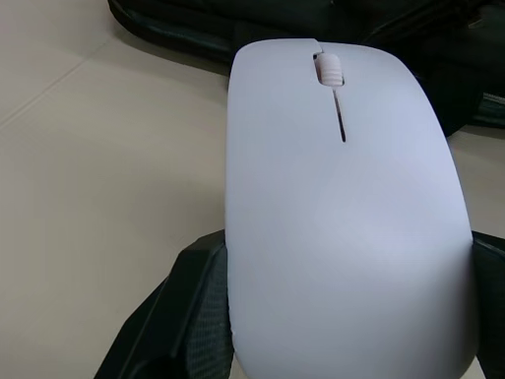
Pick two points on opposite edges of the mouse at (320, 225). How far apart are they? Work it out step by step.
Physical size ~ 5.1 cm
Opposite edges: (226, 231), (467, 217)
Apparent size = sqrt((467 - 226)**2 + (231 - 217)**2) = 241 px
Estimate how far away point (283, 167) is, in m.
0.081
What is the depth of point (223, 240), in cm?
8.1
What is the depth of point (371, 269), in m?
0.074
